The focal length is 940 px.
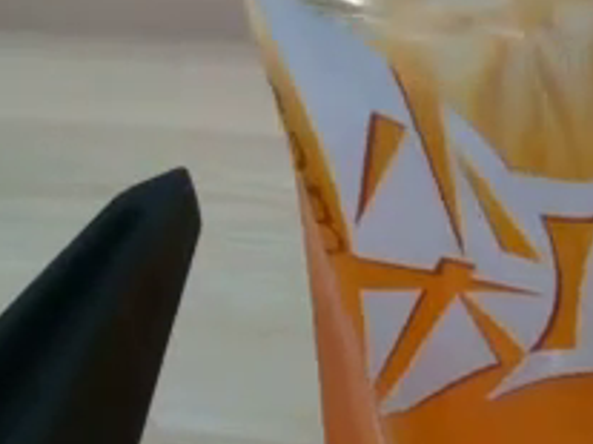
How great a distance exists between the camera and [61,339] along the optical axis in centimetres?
9.6

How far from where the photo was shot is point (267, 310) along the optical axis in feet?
0.967

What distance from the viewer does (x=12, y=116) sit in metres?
0.434

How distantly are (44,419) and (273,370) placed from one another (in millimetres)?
188

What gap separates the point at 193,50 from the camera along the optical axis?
1.550 feet

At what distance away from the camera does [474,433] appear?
0.368 feet

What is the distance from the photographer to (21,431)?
85 millimetres

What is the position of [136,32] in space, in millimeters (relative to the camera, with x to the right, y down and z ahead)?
(-76, -94, 498)

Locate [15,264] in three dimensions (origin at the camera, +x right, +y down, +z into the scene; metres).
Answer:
(-0.089, 0.015, 0.336)

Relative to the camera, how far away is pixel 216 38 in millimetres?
480

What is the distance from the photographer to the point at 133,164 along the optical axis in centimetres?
38.2

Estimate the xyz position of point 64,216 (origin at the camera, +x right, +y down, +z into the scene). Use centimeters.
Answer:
(-7.9, -0.1, 35.8)

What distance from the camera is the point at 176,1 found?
0.532 metres

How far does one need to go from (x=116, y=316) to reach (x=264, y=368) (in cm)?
17.7
